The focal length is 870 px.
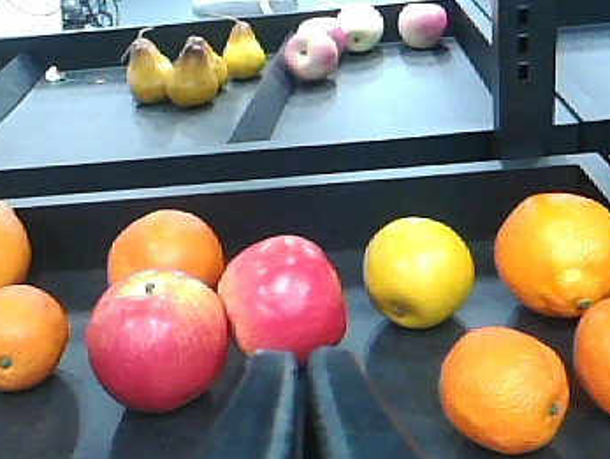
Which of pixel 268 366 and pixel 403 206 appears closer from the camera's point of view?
pixel 268 366

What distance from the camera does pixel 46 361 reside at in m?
0.641

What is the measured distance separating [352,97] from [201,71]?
0.227 meters

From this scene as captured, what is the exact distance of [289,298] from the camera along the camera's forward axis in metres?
0.596

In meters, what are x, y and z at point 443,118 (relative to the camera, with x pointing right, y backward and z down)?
(0.183, -1.144, -0.146)

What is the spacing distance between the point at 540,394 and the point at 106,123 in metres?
0.909

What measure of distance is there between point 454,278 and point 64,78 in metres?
1.102

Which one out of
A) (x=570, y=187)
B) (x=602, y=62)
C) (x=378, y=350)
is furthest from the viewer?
(x=602, y=62)

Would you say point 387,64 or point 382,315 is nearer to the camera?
point 382,315

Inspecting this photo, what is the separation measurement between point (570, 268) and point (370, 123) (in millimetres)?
554

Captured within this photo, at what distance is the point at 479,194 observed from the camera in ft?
2.614

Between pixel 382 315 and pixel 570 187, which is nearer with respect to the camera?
pixel 382 315

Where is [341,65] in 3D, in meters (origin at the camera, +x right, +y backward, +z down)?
(0.062, -1.451, -0.274)

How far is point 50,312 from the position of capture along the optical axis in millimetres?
649

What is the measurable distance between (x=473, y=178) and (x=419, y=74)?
0.598 metres

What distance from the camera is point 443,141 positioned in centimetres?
89.5

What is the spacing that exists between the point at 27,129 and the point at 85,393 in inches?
28.88

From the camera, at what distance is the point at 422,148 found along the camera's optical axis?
0.899 metres

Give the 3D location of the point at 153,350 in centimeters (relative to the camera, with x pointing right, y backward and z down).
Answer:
(-9.8, -56.9, 7.9)

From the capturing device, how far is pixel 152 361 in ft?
1.864

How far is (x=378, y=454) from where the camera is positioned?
89mm

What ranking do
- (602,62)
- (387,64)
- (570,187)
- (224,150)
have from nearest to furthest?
(570,187)
(224,150)
(602,62)
(387,64)

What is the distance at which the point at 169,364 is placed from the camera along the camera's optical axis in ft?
1.875
